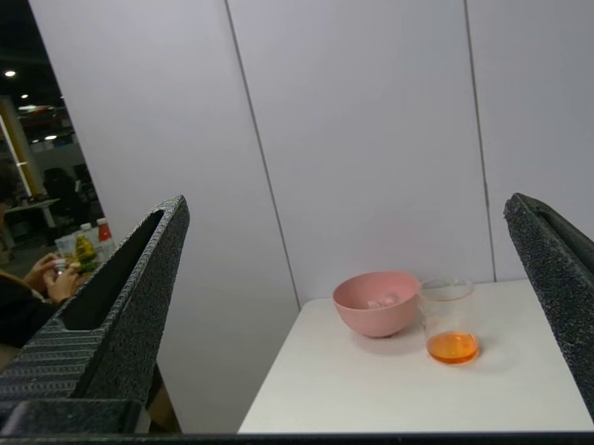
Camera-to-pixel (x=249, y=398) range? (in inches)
40 in

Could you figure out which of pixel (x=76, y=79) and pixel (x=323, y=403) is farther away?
Pixel (x=76, y=79)

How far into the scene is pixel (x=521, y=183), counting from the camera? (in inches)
27 in

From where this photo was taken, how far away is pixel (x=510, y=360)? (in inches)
21 in

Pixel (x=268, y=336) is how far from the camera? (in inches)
37 in

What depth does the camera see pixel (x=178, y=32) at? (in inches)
30 in

